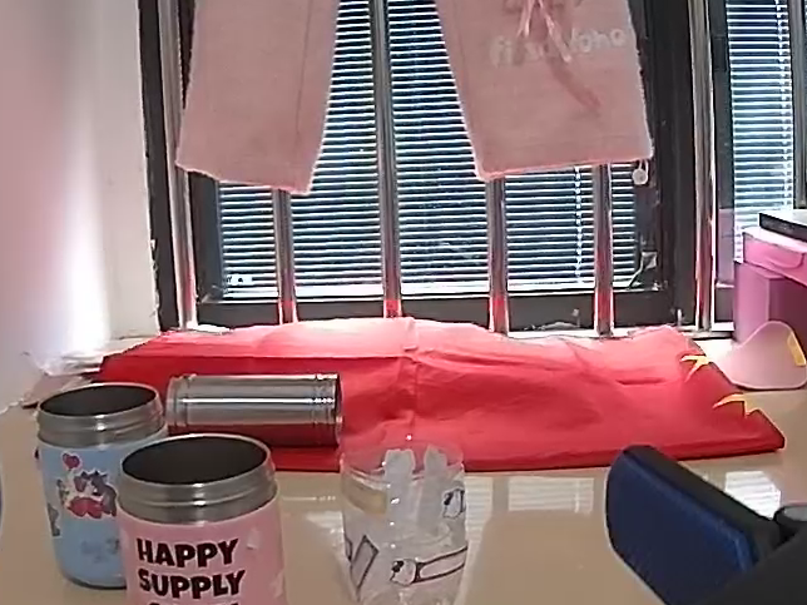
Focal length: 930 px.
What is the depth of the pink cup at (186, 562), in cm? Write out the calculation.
Real size ~ 7.7 cm
Opposite edges: (124, 569), (284, 553)
Size in pixels = sqrt((284 - 124)**2 + (569 - 553)**2) = 161 px
Distance = focal length * real size / size in pixels = 930 * 7.7 / 161 = 44.5 cm
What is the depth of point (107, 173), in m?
1.257
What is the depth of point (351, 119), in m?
1.190
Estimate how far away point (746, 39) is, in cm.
109.3
